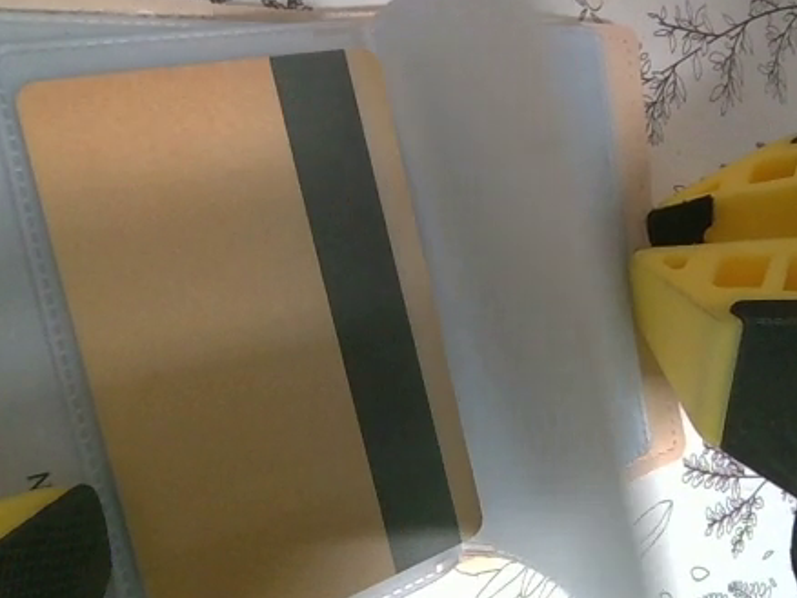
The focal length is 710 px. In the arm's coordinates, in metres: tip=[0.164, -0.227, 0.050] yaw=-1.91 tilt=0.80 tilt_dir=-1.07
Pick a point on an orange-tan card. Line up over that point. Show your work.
Orange-tan card: at (159, 368)
Going straight down, the gripper lands at: (357, 483)
Error right in the image ≈ -0.030 m
Error up in the image ≈ 0.020 m
Image right, in the arm's axes = (cos(yaw), sin(yaw)) = (cos(-1.91), sin(-1.91)) = (-0.333, -0.943)
Image up, in the arm's axes = (-sin(yaw), cos(yaw)) = (0.943, -0.333)
Move = error right × image right + error up × image up = -0.030 × (-0.333, -0.943) + 0.020 × (0.943, -0.333) = (0.029, 0.022) m
Target = tip + move = (0.164, -0.227) + (0.029, 0.022) = (0.193, -0.205) m
Distance to move = √(0.029² + 0.022²) = 0.036 m
Lined up to begin with (within 0.02 m)? 0.036 ≥ 0.02, so no
